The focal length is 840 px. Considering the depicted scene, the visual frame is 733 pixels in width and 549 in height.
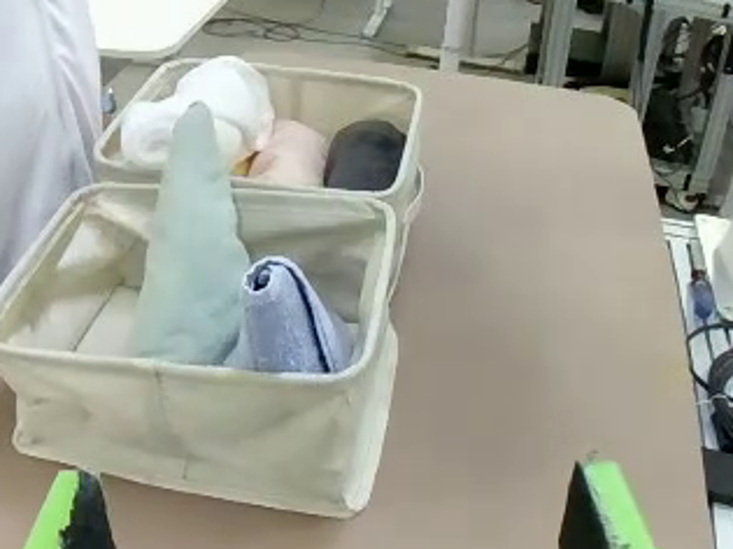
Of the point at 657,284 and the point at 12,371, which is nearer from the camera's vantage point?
the point at 12,371

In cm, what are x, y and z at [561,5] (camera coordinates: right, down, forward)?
(58.1, -78.6, 235.6)

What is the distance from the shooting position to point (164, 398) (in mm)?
538

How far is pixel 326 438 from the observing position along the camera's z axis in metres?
0.546

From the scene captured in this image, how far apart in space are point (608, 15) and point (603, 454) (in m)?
3.035

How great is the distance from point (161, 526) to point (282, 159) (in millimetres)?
387

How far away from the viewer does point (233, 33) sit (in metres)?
3.919

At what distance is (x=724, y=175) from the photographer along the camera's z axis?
2.670 m

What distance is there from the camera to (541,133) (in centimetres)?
108.2

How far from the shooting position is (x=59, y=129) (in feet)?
2.768

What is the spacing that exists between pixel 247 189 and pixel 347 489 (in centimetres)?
26.1

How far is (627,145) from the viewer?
107.4 centimetres

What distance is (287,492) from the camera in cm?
58.1

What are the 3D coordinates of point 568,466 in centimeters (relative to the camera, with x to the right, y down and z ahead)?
(16.1, 15.1, 64.3)

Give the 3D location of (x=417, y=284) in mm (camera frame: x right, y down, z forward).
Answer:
(50, 10, 813)

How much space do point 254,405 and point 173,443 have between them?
0.264ft

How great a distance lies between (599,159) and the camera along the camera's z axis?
104.0 cm

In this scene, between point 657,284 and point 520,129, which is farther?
point 520,129

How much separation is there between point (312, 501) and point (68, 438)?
187 mm

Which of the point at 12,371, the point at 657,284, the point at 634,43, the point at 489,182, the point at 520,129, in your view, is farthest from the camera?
the point at 634,43

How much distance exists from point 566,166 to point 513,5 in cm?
378.8

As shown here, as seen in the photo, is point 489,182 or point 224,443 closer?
point 224,443

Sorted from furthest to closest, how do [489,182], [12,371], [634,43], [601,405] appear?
[634,43] → [489,182] → [601,405] → [12,371]
